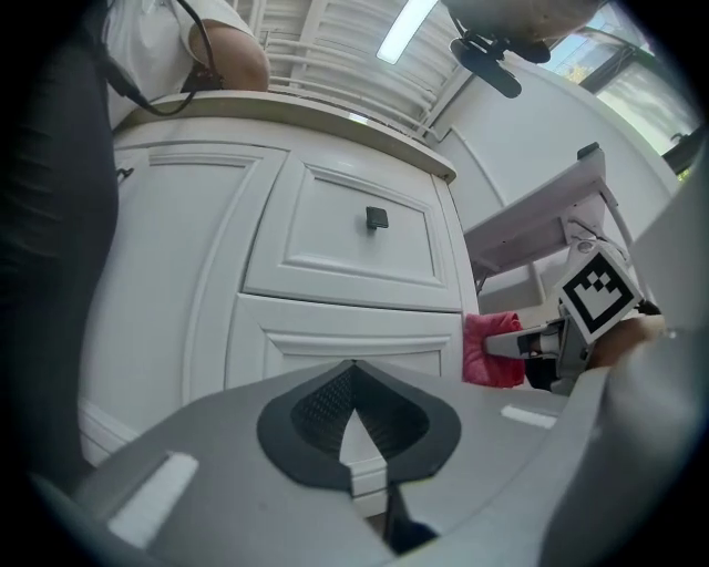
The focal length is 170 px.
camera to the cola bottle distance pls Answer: This image doesn't seem to have a cola bottle in it.
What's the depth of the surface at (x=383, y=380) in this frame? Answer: Around 78 millimetres.
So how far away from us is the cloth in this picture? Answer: Approximately 186 millimetres.
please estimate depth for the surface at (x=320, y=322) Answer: 156 millimetres or so.
